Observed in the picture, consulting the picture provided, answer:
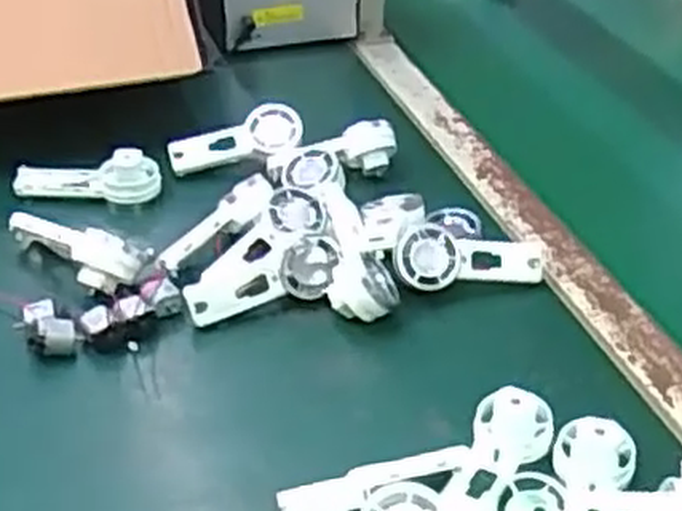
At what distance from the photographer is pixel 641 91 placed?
95.3 centimetres

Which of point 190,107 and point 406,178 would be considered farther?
point 190,107

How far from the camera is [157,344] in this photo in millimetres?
569

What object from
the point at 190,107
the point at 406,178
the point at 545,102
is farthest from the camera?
the point at 545,102

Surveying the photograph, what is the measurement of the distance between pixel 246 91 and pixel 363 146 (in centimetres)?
17.0

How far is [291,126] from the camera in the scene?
70.7 cm

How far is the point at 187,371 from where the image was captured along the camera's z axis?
555mm

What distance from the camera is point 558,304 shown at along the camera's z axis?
0.60 metres

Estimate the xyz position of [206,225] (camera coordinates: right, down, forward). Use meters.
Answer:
(-0.082, -0.018, 0.615)

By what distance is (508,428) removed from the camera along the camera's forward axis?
49.0 cm

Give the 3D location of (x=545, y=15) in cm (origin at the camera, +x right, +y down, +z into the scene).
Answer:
(22.4, -26.3, 106.3)

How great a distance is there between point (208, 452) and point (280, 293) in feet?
0.39

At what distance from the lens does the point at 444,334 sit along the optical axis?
1.911 feet

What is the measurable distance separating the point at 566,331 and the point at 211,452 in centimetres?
22.4

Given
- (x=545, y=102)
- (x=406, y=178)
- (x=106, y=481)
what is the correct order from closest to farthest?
(x=106, y=481) → (x=406, y=178) → (x=545, y=102)

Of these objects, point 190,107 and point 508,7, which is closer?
point 190,107

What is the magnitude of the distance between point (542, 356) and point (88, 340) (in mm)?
259

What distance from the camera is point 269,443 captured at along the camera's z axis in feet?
1.67

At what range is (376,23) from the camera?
91.3cm

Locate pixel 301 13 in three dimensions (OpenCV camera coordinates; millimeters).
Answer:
(-34, -211, 867)

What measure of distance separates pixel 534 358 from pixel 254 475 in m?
0.18

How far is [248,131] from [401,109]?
0.15m

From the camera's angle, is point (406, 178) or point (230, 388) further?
point (406, 178)
